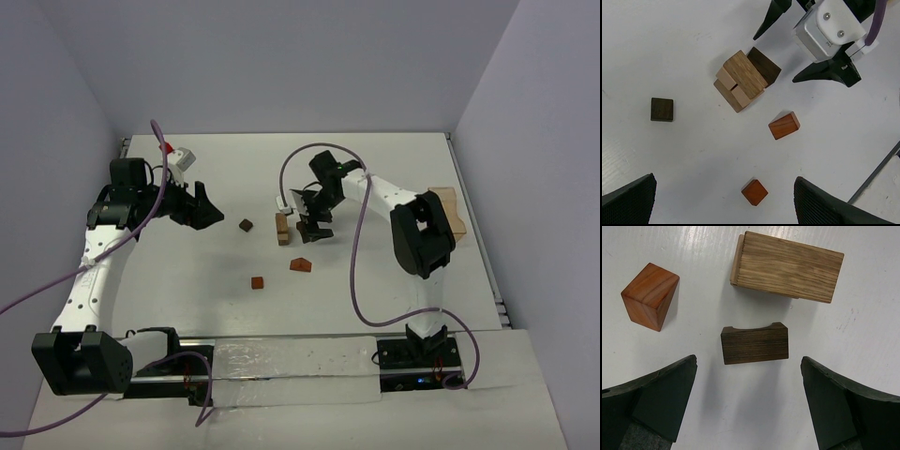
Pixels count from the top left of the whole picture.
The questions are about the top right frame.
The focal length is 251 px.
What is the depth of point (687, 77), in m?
0.38
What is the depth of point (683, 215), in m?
0.36
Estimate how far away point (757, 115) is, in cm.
41.7
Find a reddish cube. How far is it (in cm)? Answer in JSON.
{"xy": [755, 191], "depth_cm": 38.7}
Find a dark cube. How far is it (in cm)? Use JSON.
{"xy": [661, 110], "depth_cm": 34.7}
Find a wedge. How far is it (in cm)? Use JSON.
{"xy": [784, 125], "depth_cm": 41.4}
